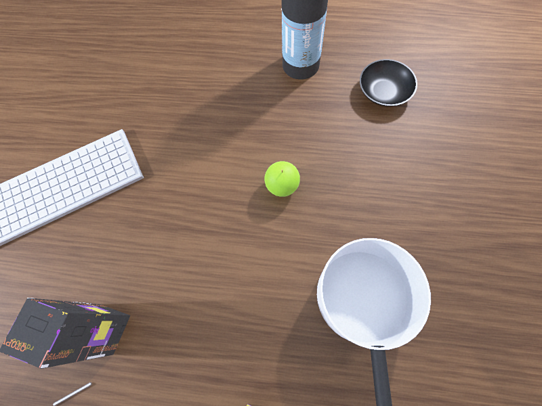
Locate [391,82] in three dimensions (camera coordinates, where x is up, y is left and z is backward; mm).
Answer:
(274, -276, -762)

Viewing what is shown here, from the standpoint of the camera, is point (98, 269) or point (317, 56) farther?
point (317, 56)

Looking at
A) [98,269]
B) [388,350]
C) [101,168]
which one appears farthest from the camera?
[101,168]

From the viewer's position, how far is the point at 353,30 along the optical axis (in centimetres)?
82.4

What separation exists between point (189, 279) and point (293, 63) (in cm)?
50.9

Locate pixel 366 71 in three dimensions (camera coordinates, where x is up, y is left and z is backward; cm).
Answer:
(29.6, -21.4, -75.1)

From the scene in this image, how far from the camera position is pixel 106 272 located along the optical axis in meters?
0.648

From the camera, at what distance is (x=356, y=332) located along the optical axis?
0.589 m

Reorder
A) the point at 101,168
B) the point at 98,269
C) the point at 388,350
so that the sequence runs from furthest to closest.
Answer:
the point at 101,168, the point at 98,269, the point at 388,350

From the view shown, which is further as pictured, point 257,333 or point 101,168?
point 101,168

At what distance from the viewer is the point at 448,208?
26.05 inches

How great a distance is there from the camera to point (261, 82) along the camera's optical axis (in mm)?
782

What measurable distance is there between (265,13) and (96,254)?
0.699 m

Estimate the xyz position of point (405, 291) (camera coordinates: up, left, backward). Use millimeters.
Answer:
(-162, -245, -609)

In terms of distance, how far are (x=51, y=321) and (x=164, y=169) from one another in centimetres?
36.5

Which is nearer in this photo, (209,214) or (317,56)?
(209,214)

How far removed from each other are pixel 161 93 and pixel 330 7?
1.574 ft

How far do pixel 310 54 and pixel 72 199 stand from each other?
0.582 metres

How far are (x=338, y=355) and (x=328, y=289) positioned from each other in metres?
0.111

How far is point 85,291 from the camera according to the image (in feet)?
2.092

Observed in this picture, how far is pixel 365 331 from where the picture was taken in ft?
1.934

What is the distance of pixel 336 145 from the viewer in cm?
71.9

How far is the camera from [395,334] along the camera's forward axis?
566 mm
